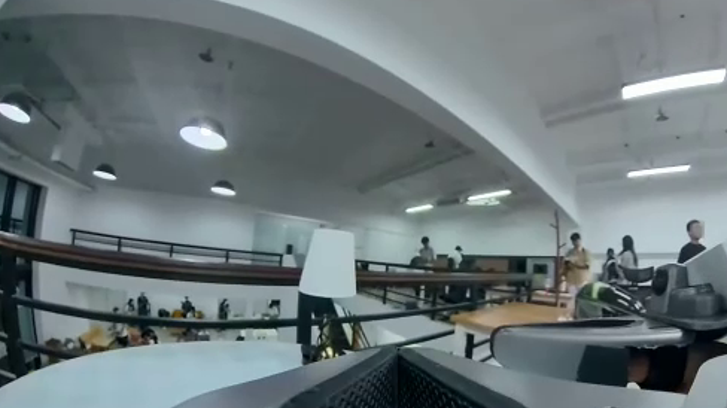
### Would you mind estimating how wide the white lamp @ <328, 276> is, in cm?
12.7 centimetres, roughly.

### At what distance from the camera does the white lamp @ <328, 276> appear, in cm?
The camera is 54.4 centimetres from the white lamp @ <328, 276>.

